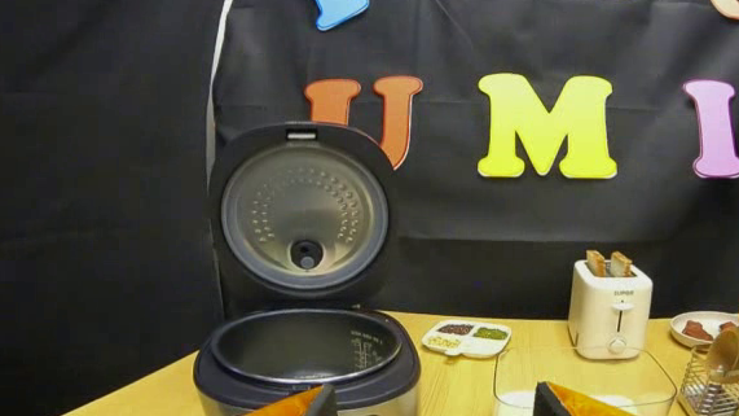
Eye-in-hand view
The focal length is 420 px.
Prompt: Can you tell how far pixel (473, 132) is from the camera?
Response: Roughly 93.3 cm

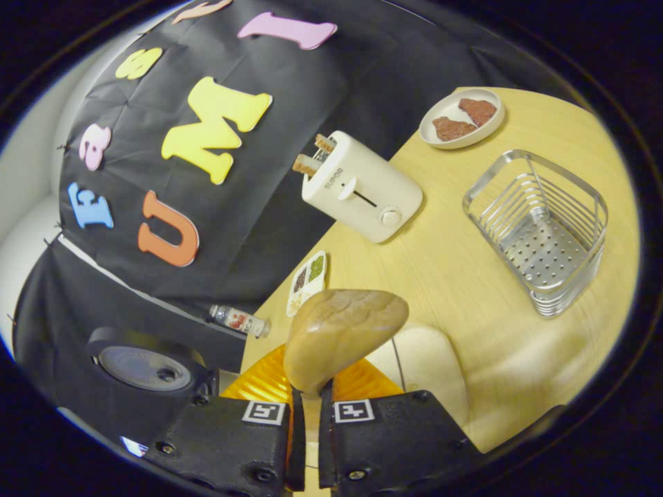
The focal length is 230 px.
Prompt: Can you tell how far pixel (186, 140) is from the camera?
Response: Roughly 51.5 cm

